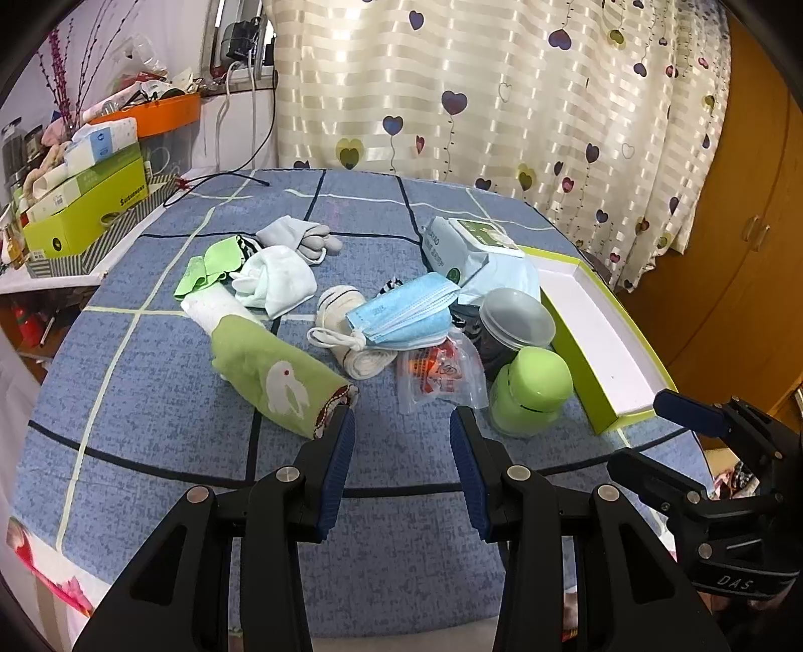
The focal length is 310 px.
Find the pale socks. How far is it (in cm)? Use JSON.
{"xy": [274, 277], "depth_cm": 25.3}
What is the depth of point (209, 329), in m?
0.236
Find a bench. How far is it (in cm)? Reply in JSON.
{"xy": [150, 451], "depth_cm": 15.9}
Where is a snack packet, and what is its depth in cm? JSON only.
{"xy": [436, 374], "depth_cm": 23.7}
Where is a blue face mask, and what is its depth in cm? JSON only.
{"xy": [406, 312], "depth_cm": 20.8}
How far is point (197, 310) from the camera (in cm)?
24.4
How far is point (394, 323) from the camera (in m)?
0.203
